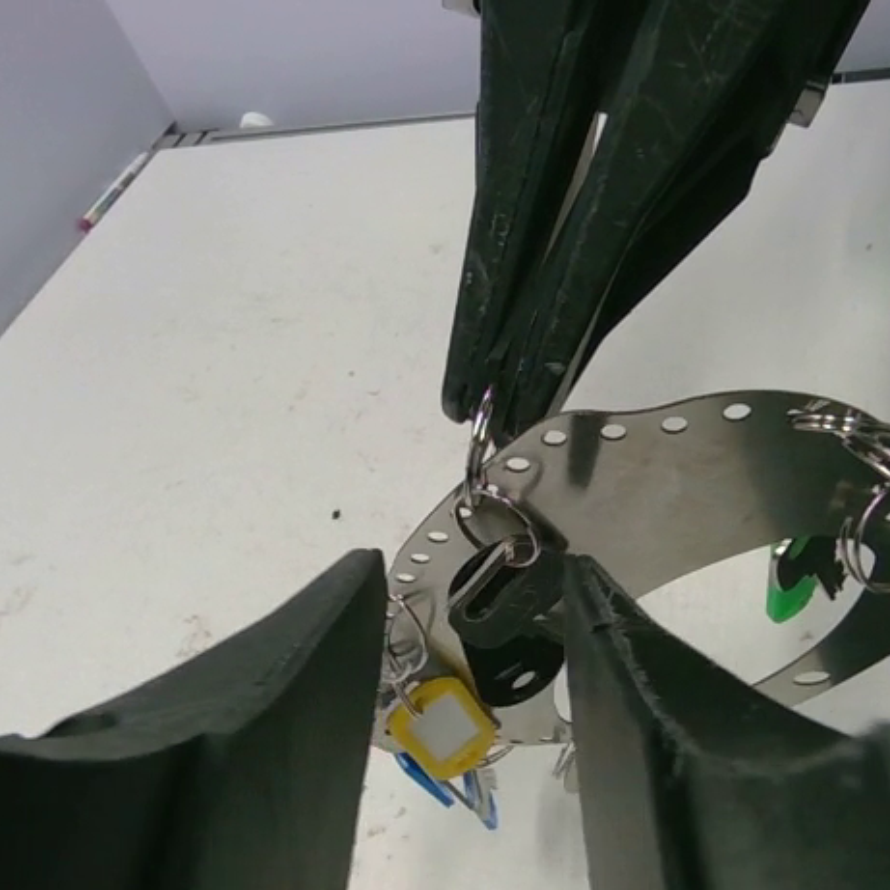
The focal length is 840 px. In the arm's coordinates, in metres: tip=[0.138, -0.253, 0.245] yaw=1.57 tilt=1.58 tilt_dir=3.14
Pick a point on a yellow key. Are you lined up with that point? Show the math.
Yellow key: at (446, 734)
Going straight down, the gripper lands at: (482, 589)
Gap right in the picture: about -0.017 m
Gap up in the picture: about -0.011 m
Picture right, in the arm's axes = (cos(yaw), sin(yaw)) = (cos(1.57), sin(1.57)) = (0.001, 1.000)
Picture up, in the arm's axes = (-sin(yaw), cos(yaw)) = (-1.000, 0.001)
Move = gap right * picture right + gap up * picture up = -0.017 * (0.001, 1.000) + (-0.011) * (-1.000, 0.001) = (0.011, -0.017) m
New position = tip + move = (0.138, -0.253) + (0.011, -0.017) = (0.149, -0.270) m
Distance to move = sqrt(0.011^2 + (-0.017)^2) = 0.02025 m
Lined up (within 0.02 m)? 0.02025 >= 0.02, so no
